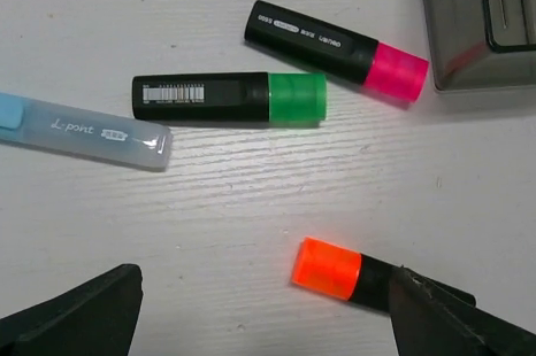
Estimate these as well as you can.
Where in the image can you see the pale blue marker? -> column 52, row 126
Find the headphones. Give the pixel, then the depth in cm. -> I can't spot any headphones.
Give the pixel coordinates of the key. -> I can't tell, because I don't see any key.
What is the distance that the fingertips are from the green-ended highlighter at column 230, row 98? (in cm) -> 13cm away.
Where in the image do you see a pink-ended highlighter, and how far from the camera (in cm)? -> column 336, row 48, 25cm
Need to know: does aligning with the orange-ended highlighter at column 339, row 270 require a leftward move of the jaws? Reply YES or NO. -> NO
